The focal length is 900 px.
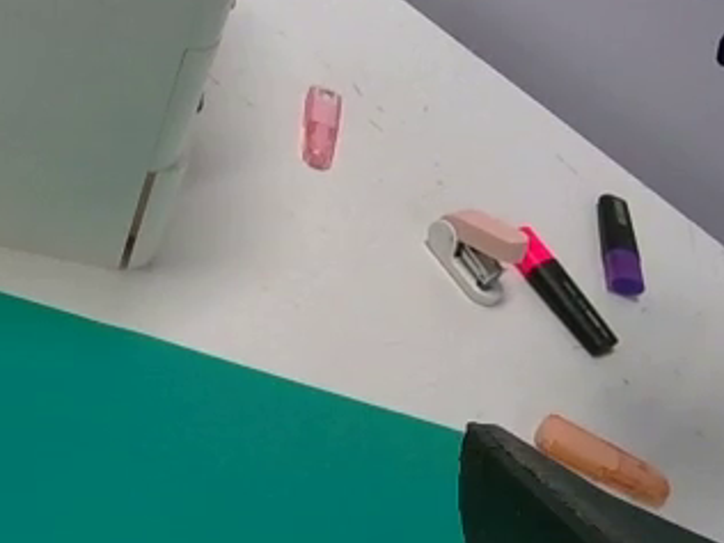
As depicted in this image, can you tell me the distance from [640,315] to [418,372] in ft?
0.702

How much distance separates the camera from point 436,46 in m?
0.841

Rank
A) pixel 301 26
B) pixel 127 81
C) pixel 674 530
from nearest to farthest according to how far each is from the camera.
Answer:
pixel 674 530, pixel 127 81, pixel 301 26

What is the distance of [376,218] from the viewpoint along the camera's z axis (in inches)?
25.16

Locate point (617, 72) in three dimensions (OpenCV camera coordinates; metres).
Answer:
(0.223, -0.175, 0.847)

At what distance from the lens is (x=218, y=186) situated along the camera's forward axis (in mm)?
595

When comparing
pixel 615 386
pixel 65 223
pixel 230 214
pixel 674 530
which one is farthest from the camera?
pixel 615 386

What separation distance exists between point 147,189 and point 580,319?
315 millimetres

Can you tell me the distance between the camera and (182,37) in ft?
1.332

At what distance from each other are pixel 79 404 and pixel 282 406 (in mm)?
112

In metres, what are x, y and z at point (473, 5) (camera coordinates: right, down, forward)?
(0.103, -0.253, 0.902)

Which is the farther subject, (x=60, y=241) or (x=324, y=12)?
(x=324, y=12)

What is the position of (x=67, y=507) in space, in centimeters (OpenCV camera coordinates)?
(-13.2, 10.6, 38.7)

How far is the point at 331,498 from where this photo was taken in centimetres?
45.5

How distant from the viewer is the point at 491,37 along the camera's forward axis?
90.3cm

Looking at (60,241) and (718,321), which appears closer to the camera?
(60,241)

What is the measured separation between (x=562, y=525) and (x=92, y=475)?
1.128ft

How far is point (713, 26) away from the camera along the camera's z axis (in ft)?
2.593

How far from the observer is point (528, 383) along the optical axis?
0.586 m

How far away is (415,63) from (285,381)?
0.398 m

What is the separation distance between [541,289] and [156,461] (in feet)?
1.070

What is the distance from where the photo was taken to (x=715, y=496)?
587 mm

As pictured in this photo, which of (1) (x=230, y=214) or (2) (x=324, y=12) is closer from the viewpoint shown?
(1) (x=230, y=214)
